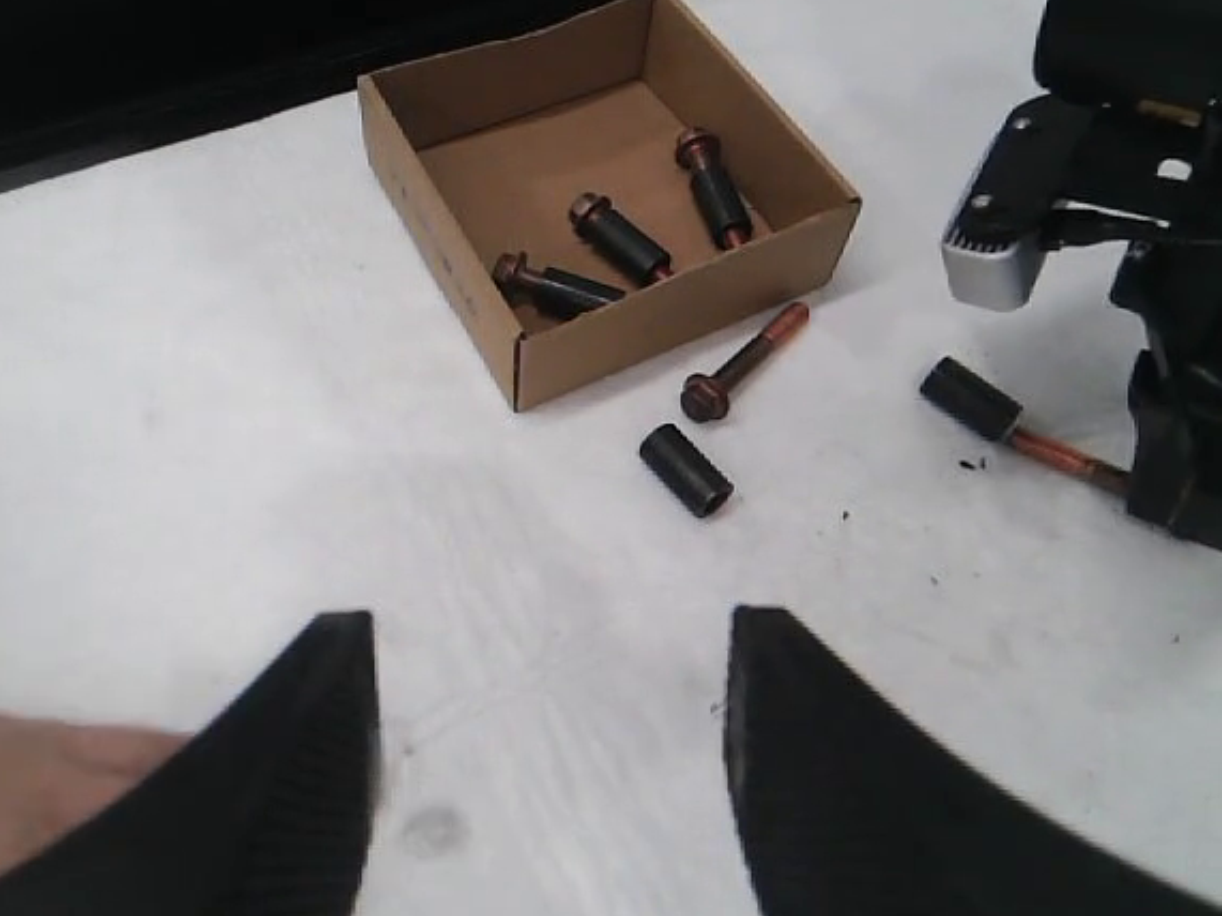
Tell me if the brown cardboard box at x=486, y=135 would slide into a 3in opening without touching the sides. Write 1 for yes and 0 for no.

0

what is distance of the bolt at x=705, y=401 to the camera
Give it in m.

0.39m.

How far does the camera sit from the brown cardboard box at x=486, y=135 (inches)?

19in.

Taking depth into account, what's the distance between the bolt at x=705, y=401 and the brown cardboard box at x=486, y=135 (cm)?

18cm.

